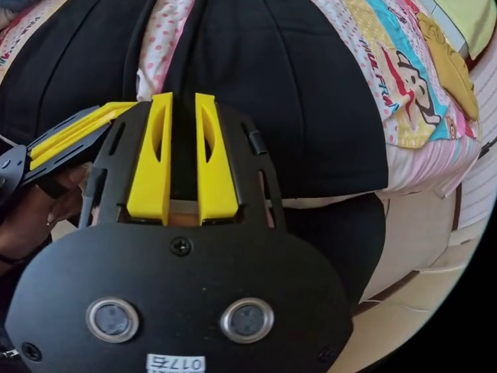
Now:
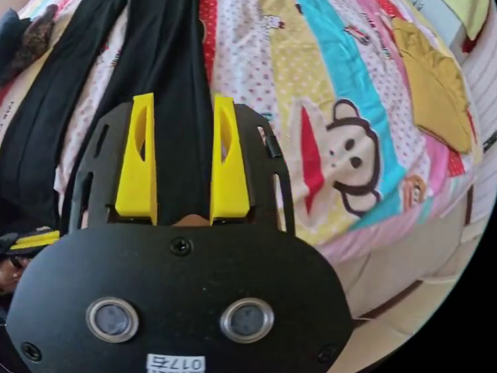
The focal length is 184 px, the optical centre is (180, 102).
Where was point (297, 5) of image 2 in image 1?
out of view
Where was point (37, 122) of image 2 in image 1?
[88, 23]
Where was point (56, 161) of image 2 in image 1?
[131, 60]
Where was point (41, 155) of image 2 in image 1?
[99, 57]
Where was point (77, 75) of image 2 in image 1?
out of view
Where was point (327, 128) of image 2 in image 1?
[400, 67]
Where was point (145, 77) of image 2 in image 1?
out of view
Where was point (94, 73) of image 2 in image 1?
out of view
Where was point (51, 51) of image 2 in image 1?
out of view
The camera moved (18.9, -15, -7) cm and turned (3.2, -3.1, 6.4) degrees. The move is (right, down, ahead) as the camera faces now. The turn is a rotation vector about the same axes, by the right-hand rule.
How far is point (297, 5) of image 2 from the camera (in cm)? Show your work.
In image 1: out of view, so can't triangulate
Depth by eye ≈ 41.9 cm
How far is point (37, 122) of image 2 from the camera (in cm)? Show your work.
In image 1: (88, 23)
Lens distortion: too large to triangulate
Depth by eye ≈ 36.9 cm
